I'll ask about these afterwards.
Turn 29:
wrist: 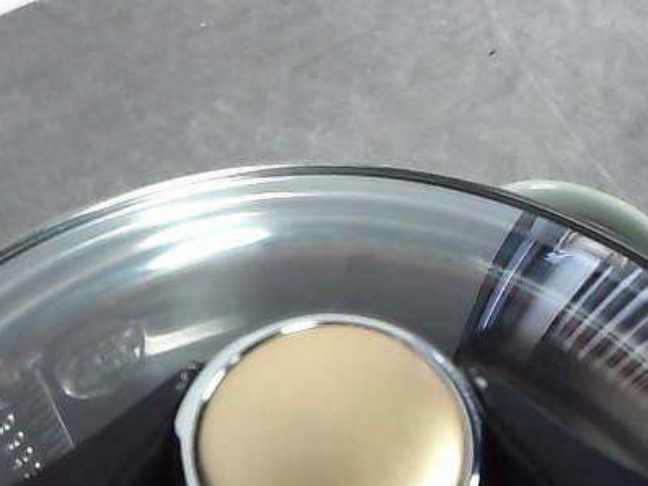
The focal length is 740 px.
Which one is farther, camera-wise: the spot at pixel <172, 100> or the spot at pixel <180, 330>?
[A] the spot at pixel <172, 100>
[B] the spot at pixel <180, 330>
A
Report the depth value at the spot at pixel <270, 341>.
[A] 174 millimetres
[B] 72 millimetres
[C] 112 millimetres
C
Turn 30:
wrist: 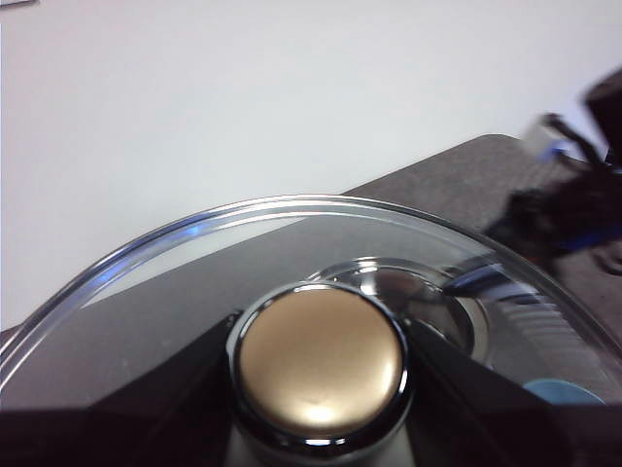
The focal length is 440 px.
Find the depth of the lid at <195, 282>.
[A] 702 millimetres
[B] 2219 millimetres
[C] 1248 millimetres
A
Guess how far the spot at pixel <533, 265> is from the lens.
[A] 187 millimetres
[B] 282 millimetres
A
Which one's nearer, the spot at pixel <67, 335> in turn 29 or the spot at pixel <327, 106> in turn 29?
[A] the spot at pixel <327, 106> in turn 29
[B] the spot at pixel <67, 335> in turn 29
B
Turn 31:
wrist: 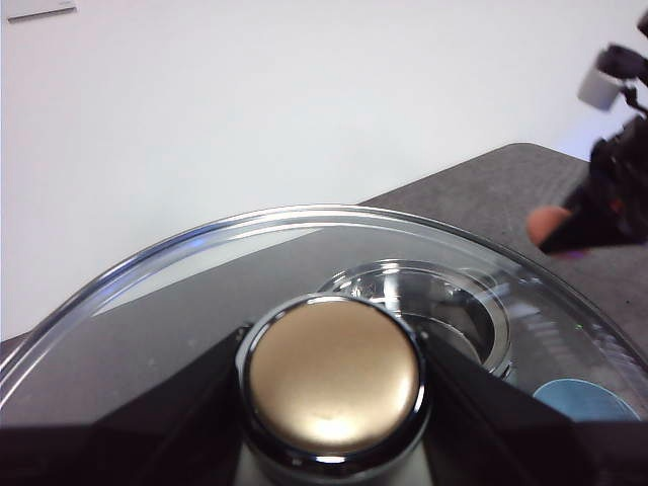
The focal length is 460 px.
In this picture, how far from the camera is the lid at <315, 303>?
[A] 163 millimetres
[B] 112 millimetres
B
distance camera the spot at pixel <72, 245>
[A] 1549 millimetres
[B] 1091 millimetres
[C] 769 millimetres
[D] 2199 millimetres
C
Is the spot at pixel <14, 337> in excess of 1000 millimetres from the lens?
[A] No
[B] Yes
A
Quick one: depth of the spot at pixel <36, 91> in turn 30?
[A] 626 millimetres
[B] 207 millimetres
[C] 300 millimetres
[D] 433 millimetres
A
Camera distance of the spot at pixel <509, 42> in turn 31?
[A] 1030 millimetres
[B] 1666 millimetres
A
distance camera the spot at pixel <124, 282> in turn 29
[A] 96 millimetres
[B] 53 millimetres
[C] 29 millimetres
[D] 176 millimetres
D
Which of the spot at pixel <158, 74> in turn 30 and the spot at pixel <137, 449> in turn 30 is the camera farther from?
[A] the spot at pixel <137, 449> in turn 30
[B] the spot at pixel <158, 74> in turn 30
B
